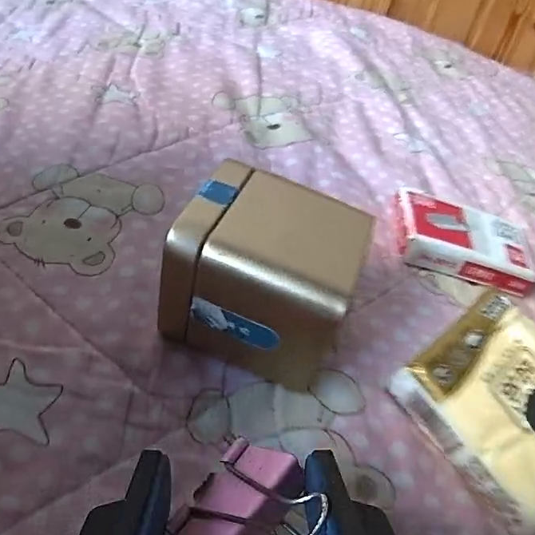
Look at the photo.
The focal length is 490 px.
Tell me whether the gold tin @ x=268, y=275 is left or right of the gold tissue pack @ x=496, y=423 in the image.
Left
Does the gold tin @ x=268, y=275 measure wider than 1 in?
Yes
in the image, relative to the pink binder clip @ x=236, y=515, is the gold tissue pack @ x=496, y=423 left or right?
Right
